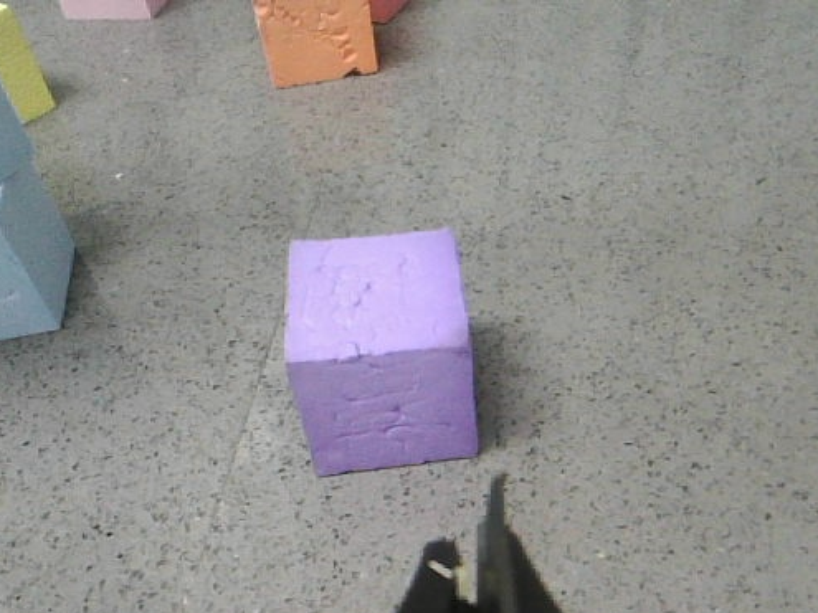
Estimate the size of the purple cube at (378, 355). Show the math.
True span ≈ 8.0 cm
Edge pixels: (367, 239), (389, 466)
Apparent span = √((389 - 367)² + (466 - 239)²) = 228 px
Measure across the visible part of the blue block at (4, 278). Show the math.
True span ≈ 6.5 cm
Edge pixels: (4, 182), (4, 337)
Apparent span = 337 - 182 = 155 px
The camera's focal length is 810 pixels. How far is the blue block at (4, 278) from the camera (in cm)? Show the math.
Depth = focal length × true span / apparent span = 810 × 6.5 / 155 = 34.0 cm
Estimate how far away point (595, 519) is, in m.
0.273
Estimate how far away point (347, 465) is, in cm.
28.8
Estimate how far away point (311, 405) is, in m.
0.263
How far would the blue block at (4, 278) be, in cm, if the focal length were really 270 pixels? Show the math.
Depth = focal length × true span / apparent span = 270 × 6.5 / 155 = 11.3 cm
